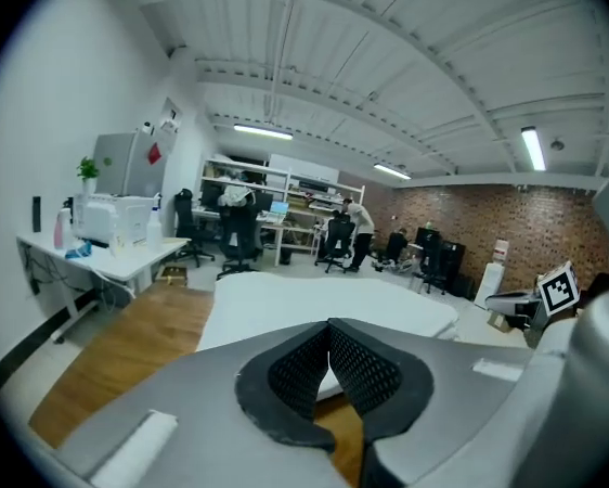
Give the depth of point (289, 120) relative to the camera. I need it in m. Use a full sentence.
In camera coordinates, point (289, 120) has a depth of 2.79 m.
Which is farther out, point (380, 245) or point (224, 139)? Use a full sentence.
Between point (224, 139) and point (380, 245), the one that lies farther from the camera is point (380, 245).
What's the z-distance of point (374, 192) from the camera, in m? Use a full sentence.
The camera is separated from point (374, 192) by 5.51 m.
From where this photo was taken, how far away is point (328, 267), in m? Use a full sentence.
From the look of it, point (328, 267) is 2.97 m from the camera.
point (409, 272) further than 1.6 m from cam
Yes.
